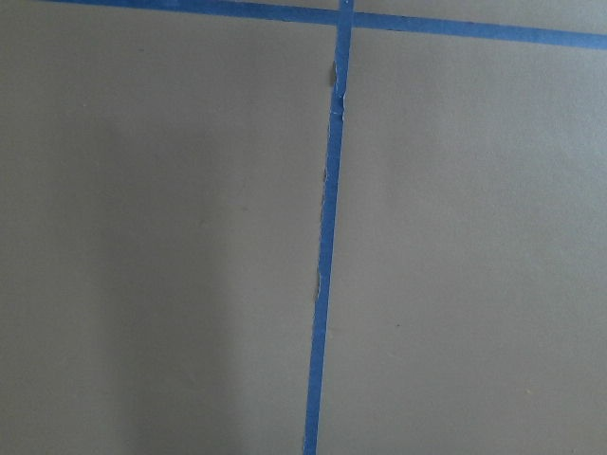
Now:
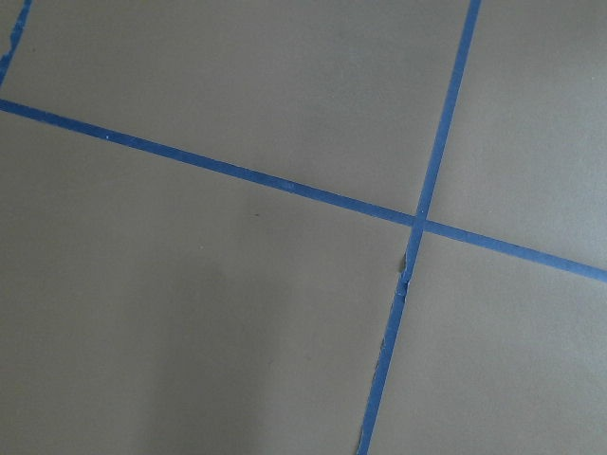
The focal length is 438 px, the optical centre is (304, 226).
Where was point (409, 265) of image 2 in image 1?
[341, 75]
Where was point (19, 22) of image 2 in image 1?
out of view
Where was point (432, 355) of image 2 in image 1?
[385, 177]
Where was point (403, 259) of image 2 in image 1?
[333, 69]
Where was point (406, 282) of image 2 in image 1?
[341, 97]
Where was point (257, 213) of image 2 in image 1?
[141, 48]
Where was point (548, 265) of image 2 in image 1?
[511, 40]
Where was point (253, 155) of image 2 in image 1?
out of view
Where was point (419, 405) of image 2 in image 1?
[378, 233]
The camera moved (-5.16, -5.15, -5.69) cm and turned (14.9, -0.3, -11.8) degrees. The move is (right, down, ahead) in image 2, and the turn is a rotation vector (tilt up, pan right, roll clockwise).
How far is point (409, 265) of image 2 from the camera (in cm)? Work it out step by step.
Match in image 1: (341, 75)
Lens distortion: small
Corrected for the turn = (341, 75) rotated by (-14.9, 0.3, 11.8) degrees = (359, 204)
Disparity in y = 204 - 265 = -61 px
Pixels from centre = 204 - 226 = -22 px
Depth = (focal length · move down - pixels from centre · move ahead) / disparity = (438 · (-5.15) - (-22) · (-5.69)) / (-61) = (-2255.7 - 125.18) / (-61) = -2380.88 / (-61) = 39.0 cm
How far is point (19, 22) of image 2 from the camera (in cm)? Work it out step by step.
Match in image 1: out of view, so can't triangulate
Depth ≈ 40.3 cm
